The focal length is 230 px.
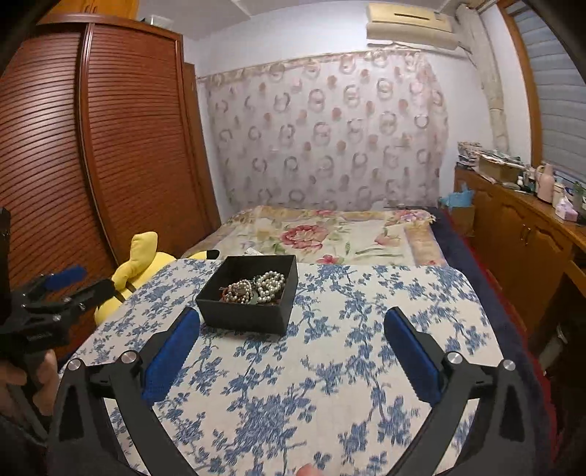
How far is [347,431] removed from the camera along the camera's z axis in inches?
6.42

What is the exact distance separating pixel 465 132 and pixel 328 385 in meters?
2.399

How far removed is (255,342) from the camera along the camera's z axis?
0.949 ft

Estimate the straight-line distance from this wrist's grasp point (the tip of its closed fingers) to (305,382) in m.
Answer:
0.154

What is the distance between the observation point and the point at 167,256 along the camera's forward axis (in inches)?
29.29

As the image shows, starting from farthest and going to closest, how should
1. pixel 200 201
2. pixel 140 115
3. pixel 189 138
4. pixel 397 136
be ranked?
1. pixel 397 136
2. pixel 200 201
3. pixel 189 138
4. pixel 140 115

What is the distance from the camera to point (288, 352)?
0.885 ft

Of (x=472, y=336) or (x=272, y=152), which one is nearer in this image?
(x=472, y=336)

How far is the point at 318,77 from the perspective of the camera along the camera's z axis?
1614 millimetres

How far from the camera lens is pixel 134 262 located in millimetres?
607

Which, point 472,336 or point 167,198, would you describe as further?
point 167,198

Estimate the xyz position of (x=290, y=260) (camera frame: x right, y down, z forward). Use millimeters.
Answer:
(-2, 23, 382)

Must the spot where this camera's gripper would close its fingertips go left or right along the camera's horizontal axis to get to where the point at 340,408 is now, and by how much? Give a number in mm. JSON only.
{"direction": "right", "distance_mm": 50}

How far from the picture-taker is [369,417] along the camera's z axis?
6.76 inches

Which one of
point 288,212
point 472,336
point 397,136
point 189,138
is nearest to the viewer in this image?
point 472,336

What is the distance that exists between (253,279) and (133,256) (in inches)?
19.48

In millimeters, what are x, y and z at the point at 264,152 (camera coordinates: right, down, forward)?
(-262, -925, 2066)

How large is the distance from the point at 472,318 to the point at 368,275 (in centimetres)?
20.4

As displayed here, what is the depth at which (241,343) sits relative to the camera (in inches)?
11.40

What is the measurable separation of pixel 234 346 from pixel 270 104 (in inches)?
84.52

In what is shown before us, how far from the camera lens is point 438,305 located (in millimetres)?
290

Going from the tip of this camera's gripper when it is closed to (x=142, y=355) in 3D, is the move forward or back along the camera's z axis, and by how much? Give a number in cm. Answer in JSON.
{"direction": "back", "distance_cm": 6.5}

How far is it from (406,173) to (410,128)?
43.0 cm

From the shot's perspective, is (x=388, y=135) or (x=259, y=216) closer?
(x=259, y=216)

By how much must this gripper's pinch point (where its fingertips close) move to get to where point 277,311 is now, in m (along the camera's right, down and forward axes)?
(-0.019, 0.043, 0.145)

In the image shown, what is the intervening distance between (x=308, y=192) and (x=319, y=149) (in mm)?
433

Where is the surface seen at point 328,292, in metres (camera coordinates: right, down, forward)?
(0.061, 0.075, 0.371)
